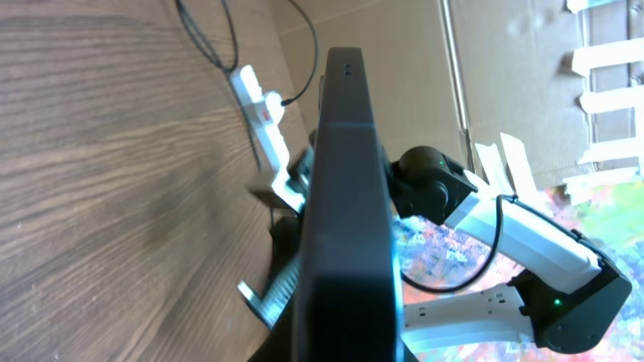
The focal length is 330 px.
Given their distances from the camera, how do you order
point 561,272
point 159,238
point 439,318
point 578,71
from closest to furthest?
point 159,238 → point 561,272 → point 439,318 → point 578,71

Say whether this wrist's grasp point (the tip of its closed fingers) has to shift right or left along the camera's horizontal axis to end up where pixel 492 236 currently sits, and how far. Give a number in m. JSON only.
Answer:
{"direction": "right", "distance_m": 0.192}

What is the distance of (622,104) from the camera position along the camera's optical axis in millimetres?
839

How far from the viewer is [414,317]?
45.7 centimetres

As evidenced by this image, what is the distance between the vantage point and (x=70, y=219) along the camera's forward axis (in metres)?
0.25

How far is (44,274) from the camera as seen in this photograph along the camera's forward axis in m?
0.22

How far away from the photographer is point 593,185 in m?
0.91

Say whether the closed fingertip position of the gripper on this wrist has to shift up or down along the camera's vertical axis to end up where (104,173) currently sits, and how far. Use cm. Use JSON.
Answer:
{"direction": "up", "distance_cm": 4.1}

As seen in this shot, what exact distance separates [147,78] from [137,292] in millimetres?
229

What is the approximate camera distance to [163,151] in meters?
0.37

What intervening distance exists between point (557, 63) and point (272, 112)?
2.481 feet

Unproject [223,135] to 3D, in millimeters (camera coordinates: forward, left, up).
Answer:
(501, 152, 71)

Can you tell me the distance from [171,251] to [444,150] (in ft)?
2.62

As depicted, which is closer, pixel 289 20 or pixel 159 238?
pixel 159 238

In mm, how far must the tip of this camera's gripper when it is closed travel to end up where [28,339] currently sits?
229

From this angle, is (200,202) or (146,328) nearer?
(146,328)

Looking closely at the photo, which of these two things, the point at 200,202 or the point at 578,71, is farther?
the point at 578,71

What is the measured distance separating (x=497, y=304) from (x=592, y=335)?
10.3 cm

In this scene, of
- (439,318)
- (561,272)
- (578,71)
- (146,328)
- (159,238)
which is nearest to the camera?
(146,328)

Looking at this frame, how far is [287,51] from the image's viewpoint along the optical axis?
930 mm

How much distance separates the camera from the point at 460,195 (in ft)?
1.12

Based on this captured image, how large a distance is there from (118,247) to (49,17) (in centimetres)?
19.9

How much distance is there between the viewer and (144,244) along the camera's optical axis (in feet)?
1.02

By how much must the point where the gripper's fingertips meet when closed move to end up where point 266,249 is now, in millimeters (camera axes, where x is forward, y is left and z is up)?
(463, 96, -83)

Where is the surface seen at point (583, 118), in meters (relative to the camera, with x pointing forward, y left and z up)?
(0.861, -0.692, 0.169)

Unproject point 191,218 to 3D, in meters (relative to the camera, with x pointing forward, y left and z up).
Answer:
(0.389, 0.157, -0.044)

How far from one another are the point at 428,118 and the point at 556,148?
1.188 ft
